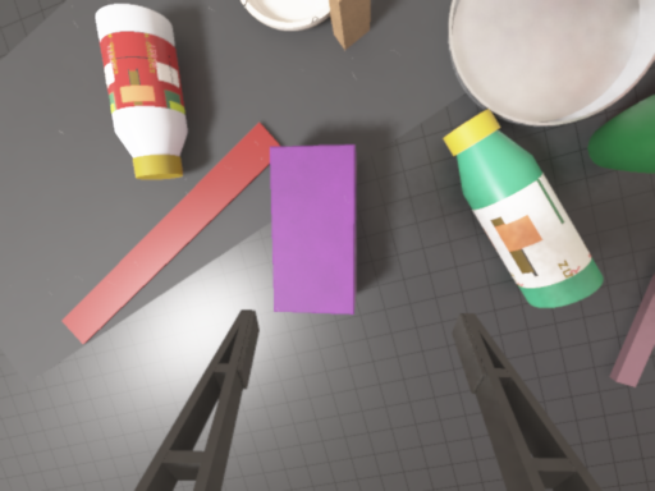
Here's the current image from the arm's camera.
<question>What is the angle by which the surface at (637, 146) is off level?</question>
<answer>Approx. 85 deg.</answer>
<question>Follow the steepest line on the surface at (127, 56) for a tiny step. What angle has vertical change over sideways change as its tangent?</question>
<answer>Approx. 12 deg.</answer>
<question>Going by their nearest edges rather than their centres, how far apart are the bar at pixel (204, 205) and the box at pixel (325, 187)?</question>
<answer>Approx. 4mm.</answer>
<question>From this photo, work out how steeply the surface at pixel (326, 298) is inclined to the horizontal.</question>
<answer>Approx. 0 deg.</answer>
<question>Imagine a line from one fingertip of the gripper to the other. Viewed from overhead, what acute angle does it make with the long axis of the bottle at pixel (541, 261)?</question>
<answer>Approx. 57 deg.</answer>
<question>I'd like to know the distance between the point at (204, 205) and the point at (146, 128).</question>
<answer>Approx. 64mm.</answer>
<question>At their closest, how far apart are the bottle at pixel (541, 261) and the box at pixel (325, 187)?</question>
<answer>Approx. 56mm.</answer>
